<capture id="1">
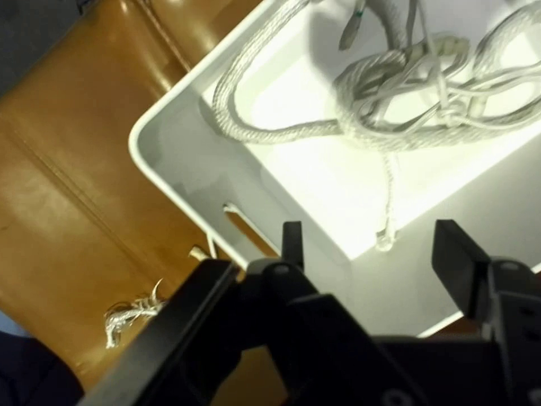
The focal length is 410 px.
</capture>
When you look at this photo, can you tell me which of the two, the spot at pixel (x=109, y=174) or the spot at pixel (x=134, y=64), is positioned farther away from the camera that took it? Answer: I think the spot at pixel (x=109, y=174).
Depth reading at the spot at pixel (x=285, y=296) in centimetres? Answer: It's roughly 10.8 cm from the lens.
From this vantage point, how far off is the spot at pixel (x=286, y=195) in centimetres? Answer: It's 48.3 cm away.
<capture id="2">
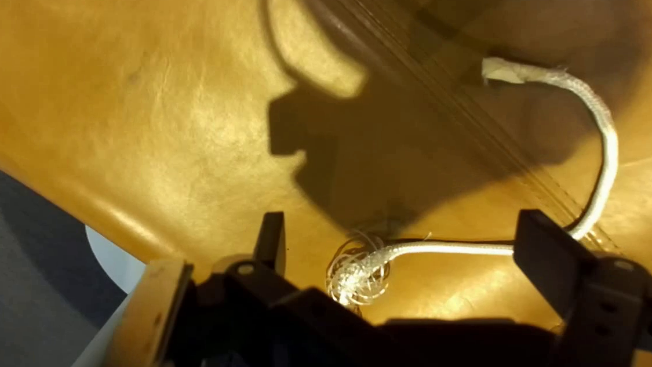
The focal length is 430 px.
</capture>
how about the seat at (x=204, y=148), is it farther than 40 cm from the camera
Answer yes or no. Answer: No
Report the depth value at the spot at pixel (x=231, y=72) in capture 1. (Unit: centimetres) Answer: 36.8 cm, roughly.
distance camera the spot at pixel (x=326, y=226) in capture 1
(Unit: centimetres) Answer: It's 50.0 cm away.
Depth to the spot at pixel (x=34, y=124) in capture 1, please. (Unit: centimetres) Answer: The spot at pixel (x=34, y=124) in capture 1 sits about 50.2 cm away.
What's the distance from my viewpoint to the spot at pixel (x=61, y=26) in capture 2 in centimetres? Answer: Looks like 23.2 cm.
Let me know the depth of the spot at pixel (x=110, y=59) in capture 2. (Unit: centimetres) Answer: Close to 23.5 cm.
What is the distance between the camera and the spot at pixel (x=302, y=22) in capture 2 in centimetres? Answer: The spot at pixel (x=302, y=22) in capture 2 sits about 21.3 cm away.
